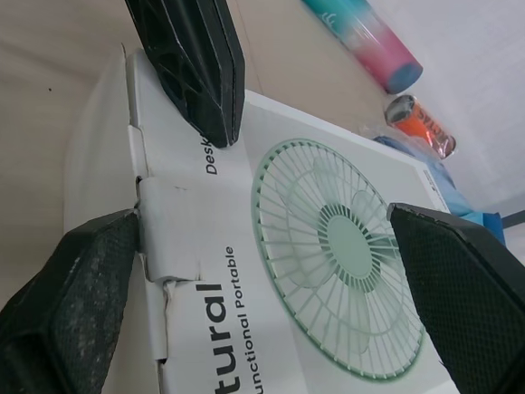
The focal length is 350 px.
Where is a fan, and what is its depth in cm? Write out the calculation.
Location: (329, 247)
Endpoints: (296, 140), (367, 377)
Size in pixels = √((367 - 296)² + (377 - 140)²) = 247 px
Real size ≈ 9.8 cm
Depth = focal length · real size / size in pixels = 350 · 9.8 / 247 = 13.9 cm
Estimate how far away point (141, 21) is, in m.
0.113
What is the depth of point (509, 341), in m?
0.059
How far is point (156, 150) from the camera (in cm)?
11.0
